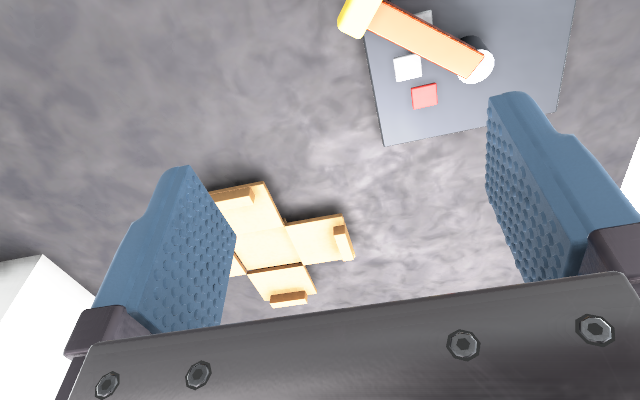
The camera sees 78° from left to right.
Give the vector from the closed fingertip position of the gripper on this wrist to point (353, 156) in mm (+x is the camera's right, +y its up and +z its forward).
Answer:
(28, 38, 284)

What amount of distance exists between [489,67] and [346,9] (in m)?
0.121

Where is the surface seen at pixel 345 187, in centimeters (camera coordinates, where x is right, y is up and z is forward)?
(2.9, 1.4, 44.6)

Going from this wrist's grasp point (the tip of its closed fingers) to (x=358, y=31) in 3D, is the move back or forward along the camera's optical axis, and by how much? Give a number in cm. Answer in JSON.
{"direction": "forward", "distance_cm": 14.5}

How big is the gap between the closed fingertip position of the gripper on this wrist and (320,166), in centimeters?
29.5

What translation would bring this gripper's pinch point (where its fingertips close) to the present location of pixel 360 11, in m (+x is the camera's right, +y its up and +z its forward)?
(0.020, 0.120, 0.136)

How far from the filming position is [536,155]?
9.0 cm

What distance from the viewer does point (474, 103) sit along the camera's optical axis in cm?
35.7

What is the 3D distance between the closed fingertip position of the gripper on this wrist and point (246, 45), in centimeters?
24.5

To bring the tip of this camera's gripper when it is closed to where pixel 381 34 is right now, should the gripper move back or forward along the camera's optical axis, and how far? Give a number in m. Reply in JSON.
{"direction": "forward", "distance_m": 0.154}

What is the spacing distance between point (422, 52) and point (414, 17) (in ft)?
0.087

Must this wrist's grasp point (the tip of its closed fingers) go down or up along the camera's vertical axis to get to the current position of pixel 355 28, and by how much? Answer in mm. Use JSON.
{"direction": "up", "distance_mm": 112}

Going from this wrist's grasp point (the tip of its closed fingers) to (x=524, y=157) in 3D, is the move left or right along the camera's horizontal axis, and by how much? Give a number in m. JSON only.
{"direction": "right", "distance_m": 0.039}

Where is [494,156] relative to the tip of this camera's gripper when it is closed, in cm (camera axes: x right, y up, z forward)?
(4.3, 0.5, -1.6)

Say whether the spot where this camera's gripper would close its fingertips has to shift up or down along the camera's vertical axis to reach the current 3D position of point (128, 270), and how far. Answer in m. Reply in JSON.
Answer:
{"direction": "down", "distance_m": 0.025}

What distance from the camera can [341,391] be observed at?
59 mm

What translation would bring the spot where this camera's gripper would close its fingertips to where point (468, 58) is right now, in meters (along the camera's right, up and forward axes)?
(0.104, 0.099, 0.166)

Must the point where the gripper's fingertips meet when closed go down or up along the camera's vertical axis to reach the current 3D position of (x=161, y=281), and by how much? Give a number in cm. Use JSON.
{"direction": "down", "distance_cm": 2.8}

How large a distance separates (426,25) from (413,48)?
0.058ft

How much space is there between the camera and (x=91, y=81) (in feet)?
1.167
